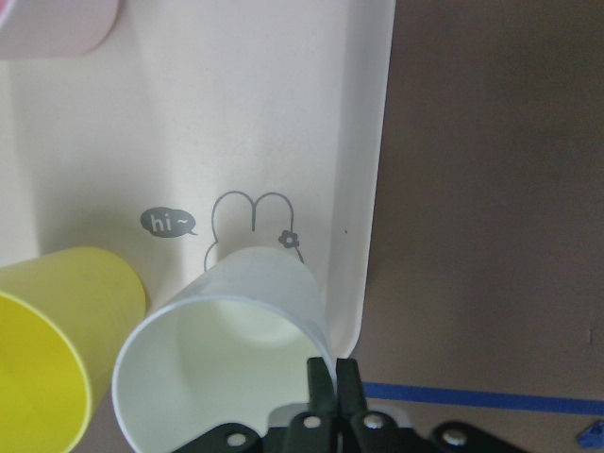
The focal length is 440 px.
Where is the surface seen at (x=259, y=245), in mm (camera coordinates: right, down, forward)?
(-24, 9, 228)

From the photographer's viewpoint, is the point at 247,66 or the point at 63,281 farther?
the point at 247,66

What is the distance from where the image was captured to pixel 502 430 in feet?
0.839

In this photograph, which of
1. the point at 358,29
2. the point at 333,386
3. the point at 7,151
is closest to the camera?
the point at 333,386

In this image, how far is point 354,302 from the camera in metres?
0.230

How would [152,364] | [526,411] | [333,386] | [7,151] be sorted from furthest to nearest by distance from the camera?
[526,411]
[7,151]
[152,364]
[333,386]

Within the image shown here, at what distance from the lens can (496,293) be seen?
0.766ft

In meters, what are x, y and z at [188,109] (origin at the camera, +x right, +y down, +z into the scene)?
(-0.056, -0.057, 0.210)

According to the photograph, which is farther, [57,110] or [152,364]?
[57,110]

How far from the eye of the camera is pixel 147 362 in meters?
0.162

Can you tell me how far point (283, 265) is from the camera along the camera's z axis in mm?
192

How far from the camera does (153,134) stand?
214mm

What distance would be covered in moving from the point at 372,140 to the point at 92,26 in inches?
5.11

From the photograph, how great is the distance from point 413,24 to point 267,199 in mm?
106

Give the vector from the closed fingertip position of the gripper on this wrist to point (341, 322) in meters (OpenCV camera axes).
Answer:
(0.007, -0.007, 0.074)

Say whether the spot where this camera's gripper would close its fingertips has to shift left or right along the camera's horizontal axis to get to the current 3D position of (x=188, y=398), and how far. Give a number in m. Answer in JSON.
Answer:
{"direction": "left", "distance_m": 0.059}

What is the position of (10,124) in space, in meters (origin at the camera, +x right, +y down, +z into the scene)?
(-0.143, -0.051, 0.213)

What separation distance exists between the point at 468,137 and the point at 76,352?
0.191m

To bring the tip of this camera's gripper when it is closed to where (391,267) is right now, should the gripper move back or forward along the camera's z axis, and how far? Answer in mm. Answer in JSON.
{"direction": "forward", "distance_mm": 71}

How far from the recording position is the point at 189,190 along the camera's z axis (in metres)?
0.221

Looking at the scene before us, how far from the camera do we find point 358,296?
228 mm

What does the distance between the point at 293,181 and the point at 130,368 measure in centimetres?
11.2

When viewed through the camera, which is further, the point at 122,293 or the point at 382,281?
the point at 382,281

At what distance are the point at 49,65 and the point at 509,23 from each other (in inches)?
8.39

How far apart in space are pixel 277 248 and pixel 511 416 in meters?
0.168

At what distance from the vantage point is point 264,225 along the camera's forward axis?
0.225 meters

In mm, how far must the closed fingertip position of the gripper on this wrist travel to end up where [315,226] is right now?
87
